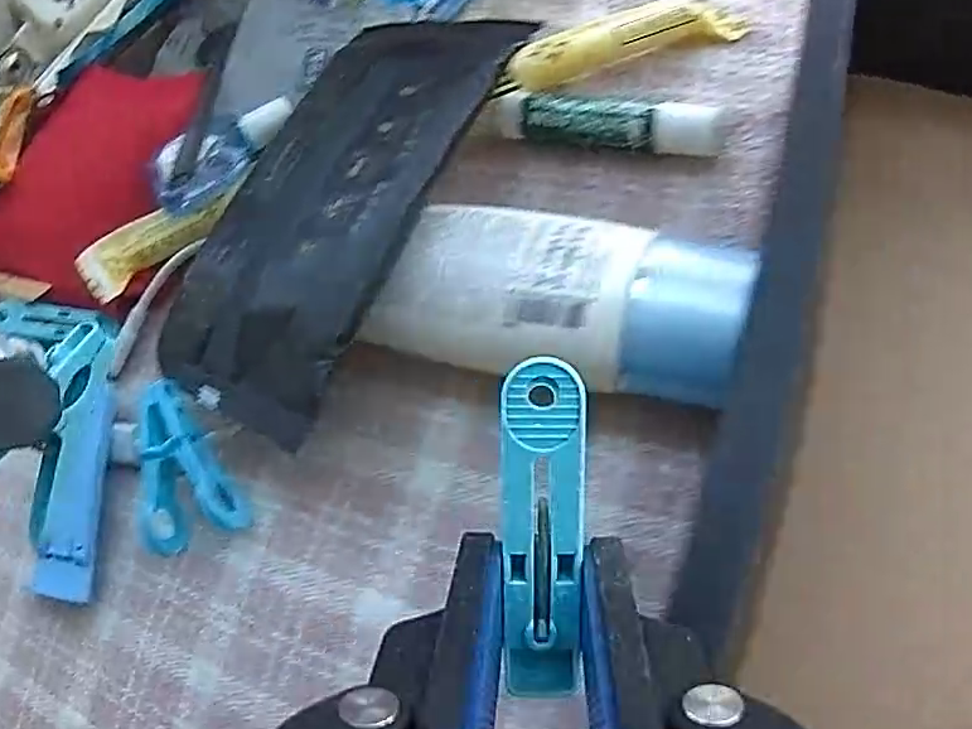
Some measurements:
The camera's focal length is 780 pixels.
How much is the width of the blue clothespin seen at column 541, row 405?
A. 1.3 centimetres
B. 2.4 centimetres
A. 1.3 centimetres
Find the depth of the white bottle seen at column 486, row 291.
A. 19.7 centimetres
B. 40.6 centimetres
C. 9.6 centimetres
A. 19.7 centimetres
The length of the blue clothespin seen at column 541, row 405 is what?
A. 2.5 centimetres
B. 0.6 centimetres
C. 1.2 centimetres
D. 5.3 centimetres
D. 5.3 centimetres
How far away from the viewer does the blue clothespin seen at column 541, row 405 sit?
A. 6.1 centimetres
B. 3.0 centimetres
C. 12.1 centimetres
C. 12.1 centimetres
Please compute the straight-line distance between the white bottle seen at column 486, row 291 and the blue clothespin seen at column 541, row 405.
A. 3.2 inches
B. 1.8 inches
A. 3.2 inches
